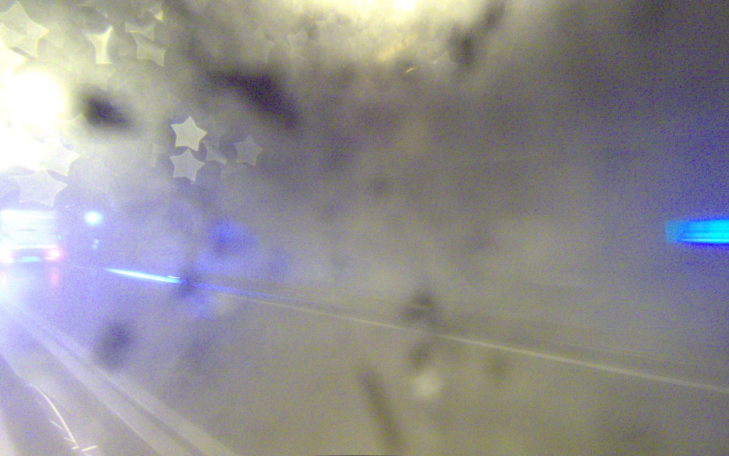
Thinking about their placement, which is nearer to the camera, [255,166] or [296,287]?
[296,287]

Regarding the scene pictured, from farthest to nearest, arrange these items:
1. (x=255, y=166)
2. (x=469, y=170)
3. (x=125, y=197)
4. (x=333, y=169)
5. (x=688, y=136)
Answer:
(x=125, y=197) > (x=255, y=166) > (x=333, y=169) > (x=469, y=170) > (x=688, y=136)

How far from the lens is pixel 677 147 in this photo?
4.96 meters

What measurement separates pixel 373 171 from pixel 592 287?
466 centimetres

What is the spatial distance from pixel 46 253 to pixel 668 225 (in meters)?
20.9

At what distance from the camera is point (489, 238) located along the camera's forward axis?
6.62 m

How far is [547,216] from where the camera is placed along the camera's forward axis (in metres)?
6.00

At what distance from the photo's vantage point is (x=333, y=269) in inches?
354

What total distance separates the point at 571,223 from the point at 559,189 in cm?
54

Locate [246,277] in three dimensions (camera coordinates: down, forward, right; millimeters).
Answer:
(1457, 11236, -3346)

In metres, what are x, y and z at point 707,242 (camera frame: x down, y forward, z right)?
(0.19, 4.76, 4.38)

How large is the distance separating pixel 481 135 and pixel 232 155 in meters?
7.90

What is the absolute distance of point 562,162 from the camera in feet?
19.2

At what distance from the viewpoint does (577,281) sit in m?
5.64

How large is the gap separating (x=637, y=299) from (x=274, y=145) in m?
8.55

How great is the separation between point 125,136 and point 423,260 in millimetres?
11786

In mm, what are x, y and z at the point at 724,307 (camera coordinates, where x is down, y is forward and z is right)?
(944, 4573, 4417)

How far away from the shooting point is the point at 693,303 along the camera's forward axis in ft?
15.6

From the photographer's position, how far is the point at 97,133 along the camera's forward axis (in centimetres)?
1302

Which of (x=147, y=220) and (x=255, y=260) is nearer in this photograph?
(x=255, y=260)

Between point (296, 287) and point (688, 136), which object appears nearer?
point (688, 136)

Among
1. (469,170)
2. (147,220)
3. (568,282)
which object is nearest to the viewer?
(568,282)

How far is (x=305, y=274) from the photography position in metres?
9.59
